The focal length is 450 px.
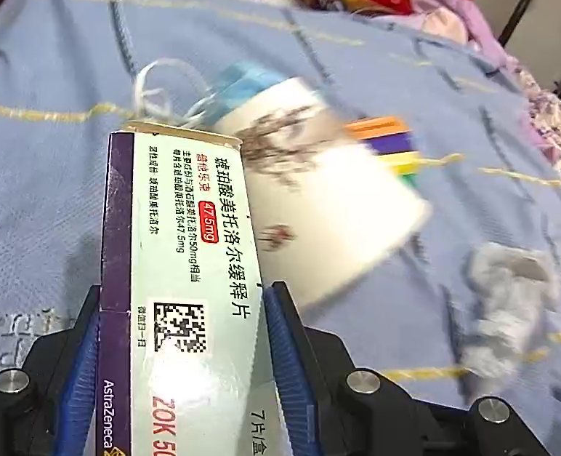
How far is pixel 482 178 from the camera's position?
0.326m

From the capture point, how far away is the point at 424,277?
0.792 feet

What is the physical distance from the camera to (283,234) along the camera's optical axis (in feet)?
0.579

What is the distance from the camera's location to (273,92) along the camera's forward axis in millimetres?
185

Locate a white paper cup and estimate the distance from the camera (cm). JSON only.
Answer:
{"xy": [323, 203], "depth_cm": 17.6}

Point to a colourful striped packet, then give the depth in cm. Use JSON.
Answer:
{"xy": [389, 145], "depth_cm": 23.4}

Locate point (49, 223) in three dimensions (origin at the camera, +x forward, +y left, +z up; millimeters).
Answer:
(181, 103, 1)

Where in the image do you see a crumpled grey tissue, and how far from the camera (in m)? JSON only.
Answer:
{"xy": [509, 301], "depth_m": 0.216}

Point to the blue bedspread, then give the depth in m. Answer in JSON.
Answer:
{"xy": [14, 243], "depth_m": 0.169}

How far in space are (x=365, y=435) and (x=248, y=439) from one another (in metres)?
0.039

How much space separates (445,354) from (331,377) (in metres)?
0.153

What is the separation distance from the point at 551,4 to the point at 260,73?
4.979 ft

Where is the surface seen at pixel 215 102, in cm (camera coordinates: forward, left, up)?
(21.7, 3.2, 6.3)

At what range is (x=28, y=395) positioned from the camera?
68mm

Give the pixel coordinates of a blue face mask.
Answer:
(247,86)

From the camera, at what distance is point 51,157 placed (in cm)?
20.2

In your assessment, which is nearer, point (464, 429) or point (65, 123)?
point (464, 429)

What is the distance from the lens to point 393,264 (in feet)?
0.786

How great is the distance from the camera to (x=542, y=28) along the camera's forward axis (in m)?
1.263

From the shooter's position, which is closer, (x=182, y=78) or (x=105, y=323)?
(x=105, y=323)

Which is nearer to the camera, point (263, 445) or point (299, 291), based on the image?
point (263, 445)

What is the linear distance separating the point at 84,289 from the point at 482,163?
1.019 feet
